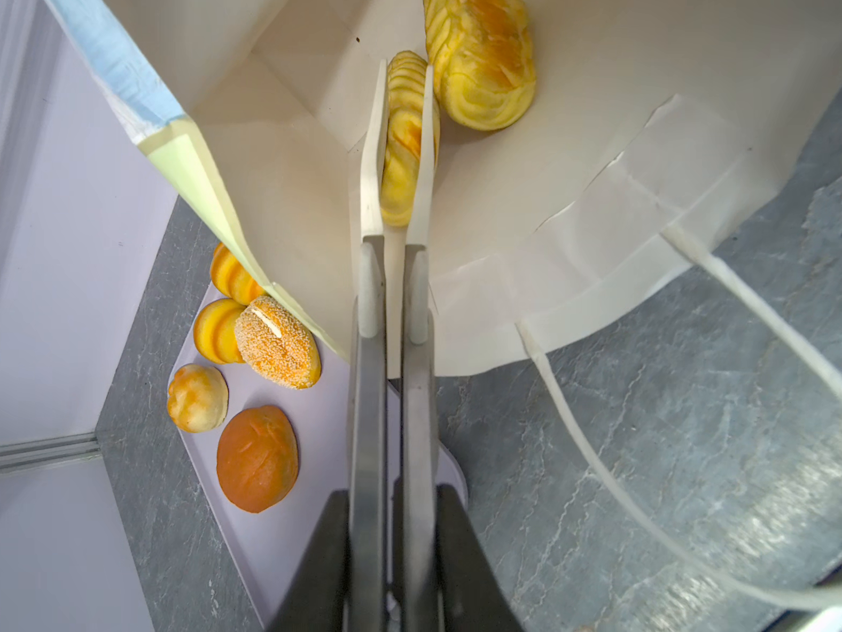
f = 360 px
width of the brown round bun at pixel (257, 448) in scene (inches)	3.2
